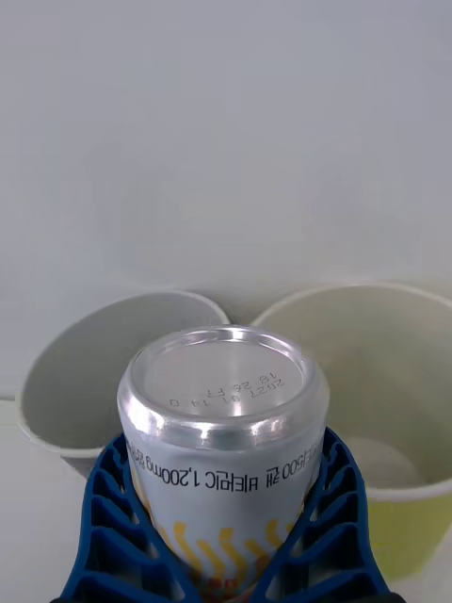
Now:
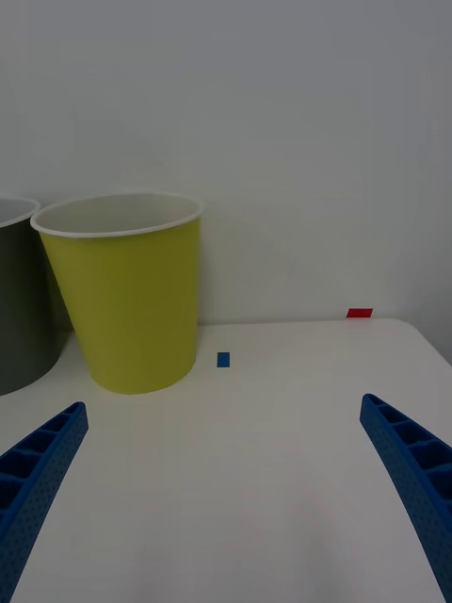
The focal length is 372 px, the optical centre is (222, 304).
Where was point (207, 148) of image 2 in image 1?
out of view
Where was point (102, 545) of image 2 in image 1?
out of view
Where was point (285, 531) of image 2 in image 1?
out of view
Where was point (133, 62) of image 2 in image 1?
[377, 85]
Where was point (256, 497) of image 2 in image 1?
out of view
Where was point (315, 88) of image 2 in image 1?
out of view
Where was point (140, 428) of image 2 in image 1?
out of view
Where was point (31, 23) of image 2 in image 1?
[204, 54]
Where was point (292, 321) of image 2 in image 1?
out of view
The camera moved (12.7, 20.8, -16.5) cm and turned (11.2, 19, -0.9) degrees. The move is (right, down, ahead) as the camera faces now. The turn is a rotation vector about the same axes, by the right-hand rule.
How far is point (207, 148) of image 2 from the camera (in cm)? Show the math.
In image 1: out of view, so can't triangulate
Estimated depth ≈ 51.1 cm
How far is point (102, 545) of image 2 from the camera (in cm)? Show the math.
In image 1: out of view, so can't triangulate
Estimated depth ≈ 32.0 cm
